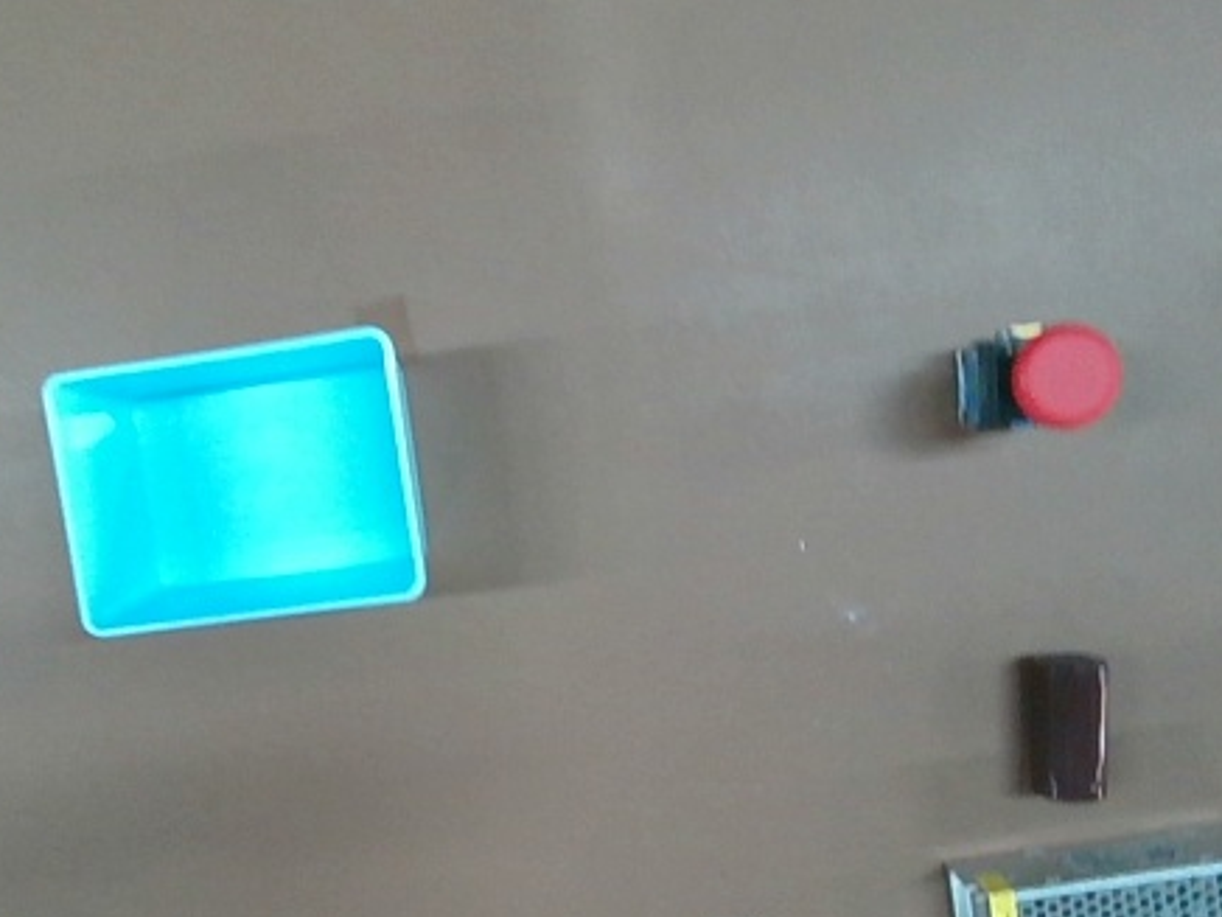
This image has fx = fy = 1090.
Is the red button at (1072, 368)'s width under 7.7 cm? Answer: Yes.
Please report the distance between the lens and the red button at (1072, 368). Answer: Approximately 40.2 cm.
